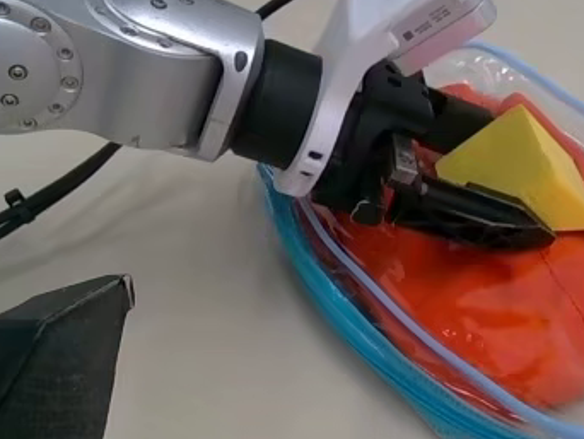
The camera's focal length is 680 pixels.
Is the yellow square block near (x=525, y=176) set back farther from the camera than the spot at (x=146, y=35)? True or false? True
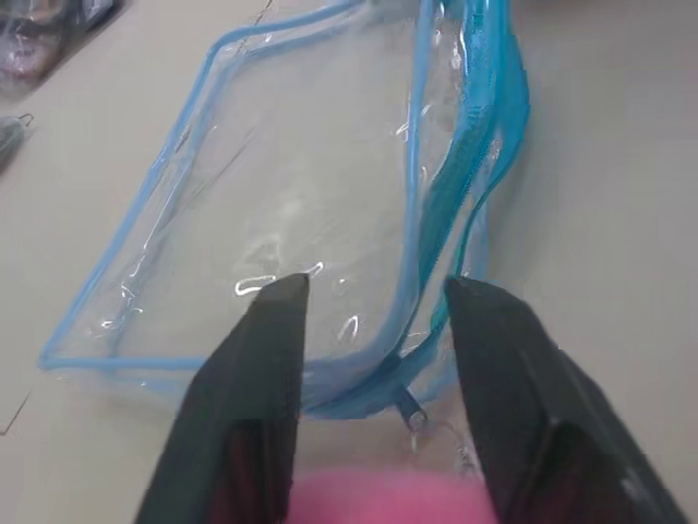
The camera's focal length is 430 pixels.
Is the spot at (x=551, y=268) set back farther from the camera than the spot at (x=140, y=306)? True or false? False
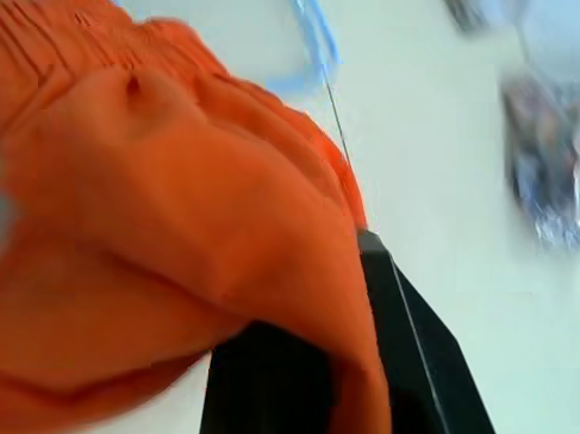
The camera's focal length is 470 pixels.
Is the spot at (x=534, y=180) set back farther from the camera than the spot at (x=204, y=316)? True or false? True
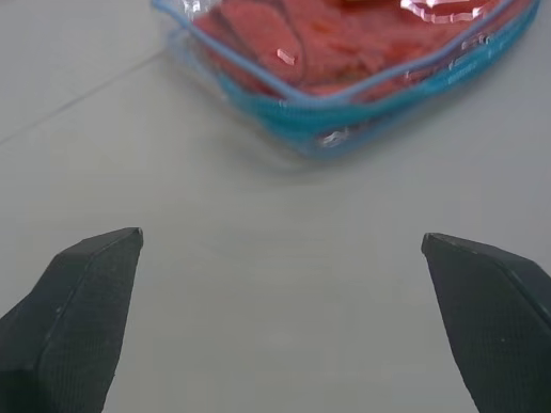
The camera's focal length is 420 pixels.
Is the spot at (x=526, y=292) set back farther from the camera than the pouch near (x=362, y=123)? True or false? False
